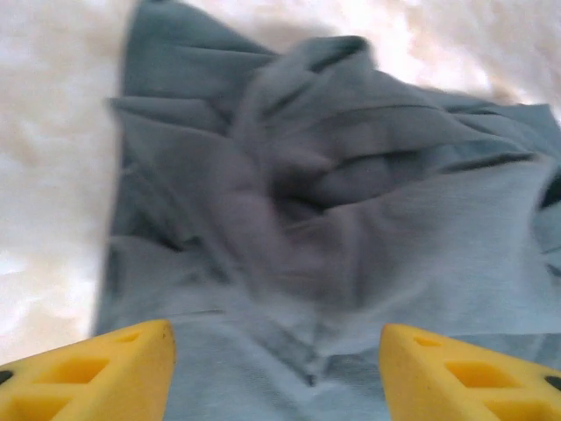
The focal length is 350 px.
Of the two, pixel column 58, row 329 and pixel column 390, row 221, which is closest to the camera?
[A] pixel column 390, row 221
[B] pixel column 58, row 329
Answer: [A]
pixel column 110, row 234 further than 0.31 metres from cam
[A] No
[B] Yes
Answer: [A]
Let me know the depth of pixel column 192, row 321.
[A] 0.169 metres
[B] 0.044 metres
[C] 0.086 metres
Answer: [A]
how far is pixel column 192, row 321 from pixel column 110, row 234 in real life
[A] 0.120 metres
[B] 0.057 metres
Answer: [B]
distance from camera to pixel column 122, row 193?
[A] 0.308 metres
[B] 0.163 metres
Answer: [B]
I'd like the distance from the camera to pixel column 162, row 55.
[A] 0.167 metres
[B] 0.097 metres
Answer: [A]
